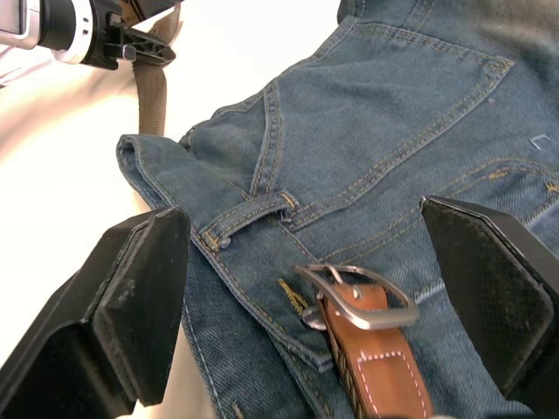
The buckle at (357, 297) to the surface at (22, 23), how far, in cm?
32.2
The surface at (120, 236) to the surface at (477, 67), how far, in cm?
28.0
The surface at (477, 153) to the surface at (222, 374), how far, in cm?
18.6
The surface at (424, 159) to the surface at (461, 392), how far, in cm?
13.2
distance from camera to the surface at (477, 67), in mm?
254
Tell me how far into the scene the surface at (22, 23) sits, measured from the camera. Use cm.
26.6
